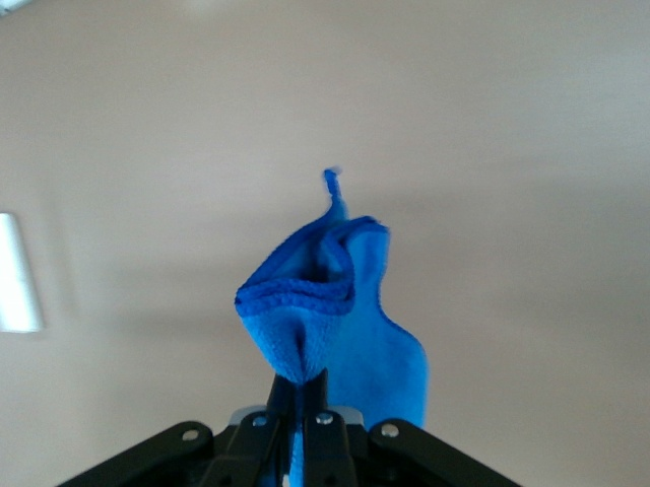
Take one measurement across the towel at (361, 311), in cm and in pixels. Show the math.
Actual size ≈ 7.6 cm
Opposite edges: (276, 249), (425, 358)
Apparent size = √((425 − 276)² + (358 − 249)²) = 185 px
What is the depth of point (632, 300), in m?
0.373
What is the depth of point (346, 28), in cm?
43.4
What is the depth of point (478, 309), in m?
0.436
